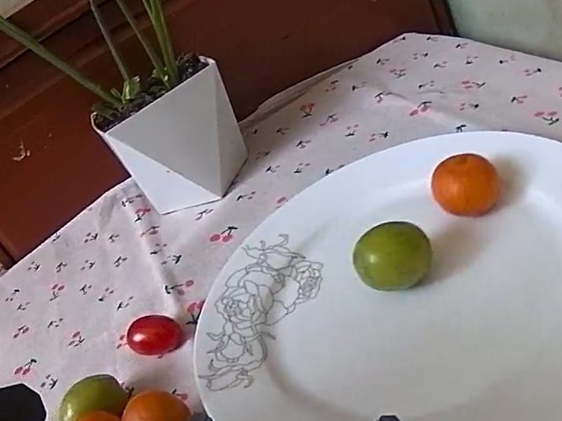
Which direction, right or left, gets the white plate at 535,302 over to the white angular pot at 179,145? left
With the gripper camera view in mind, would the green fruit at 395,253 be narrower than 50 mm? Answer yes or no. yes
quick one: does the green fruit at 395,253 move right or left to get to the red tomato at 153,334? left
Is the width of the white angular pot at 179,145 larger than 200 mm? Answer yes or no. no
is the white angular pot at 179,145 farther from the camera than the white plate at 535,302 or closer? one word please farther
Which direction on screen, down or up, brings the green fruit at 395,253 to the white angular pot at 179,145? up
